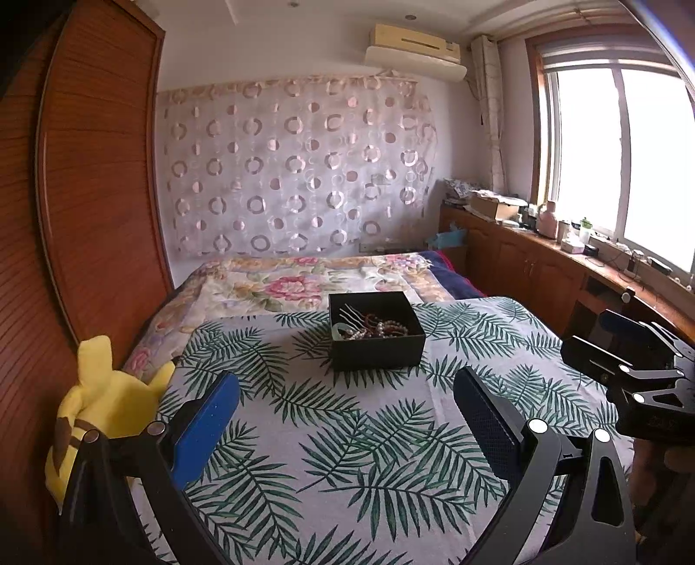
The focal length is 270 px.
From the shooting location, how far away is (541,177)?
4.871ft

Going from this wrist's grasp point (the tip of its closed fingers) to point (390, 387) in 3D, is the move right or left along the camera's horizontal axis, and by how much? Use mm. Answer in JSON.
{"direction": "right", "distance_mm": 58}

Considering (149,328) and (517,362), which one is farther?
(149,328)

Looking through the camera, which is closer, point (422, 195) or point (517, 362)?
point (517, 362)

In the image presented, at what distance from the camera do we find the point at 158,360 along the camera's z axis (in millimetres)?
643

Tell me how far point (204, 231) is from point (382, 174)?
1545 mm

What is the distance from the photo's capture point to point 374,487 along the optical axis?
212 millimetres

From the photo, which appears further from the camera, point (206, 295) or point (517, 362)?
point (206, 295)

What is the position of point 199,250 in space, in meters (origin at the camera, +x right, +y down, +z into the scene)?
(-1.248, -0.384, 2.001)

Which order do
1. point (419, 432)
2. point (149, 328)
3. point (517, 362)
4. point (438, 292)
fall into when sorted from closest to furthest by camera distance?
point (419, 432)
point (517, 362)
point (149, 328)
point (438, 292)

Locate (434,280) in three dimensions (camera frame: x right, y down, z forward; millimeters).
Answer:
(448, -78, 1315)

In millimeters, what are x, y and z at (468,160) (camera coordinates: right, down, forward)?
(1132, -1263, 2074)

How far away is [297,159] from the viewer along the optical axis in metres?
1.859

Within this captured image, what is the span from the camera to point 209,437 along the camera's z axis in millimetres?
82

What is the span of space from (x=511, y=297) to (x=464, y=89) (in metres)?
1.942

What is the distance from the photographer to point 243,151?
1.737m

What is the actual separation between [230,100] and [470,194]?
207.1 centimetres

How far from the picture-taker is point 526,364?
353 mm

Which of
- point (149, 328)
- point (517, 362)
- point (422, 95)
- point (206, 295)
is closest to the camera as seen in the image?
point (517, 362)

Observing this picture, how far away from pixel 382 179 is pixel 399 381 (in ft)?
6.623

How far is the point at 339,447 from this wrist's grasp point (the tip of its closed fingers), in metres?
0.181

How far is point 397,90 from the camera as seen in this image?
1.702 meters

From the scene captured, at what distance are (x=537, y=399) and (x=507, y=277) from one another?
149.6cm

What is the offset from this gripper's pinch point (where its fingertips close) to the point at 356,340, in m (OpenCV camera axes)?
(0.012, 0.021, 0.206)

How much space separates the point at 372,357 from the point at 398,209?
2.038m

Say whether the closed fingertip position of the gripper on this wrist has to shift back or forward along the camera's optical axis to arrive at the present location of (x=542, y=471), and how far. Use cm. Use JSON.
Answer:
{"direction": "back", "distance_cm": 8.6}

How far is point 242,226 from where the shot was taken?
2.004m
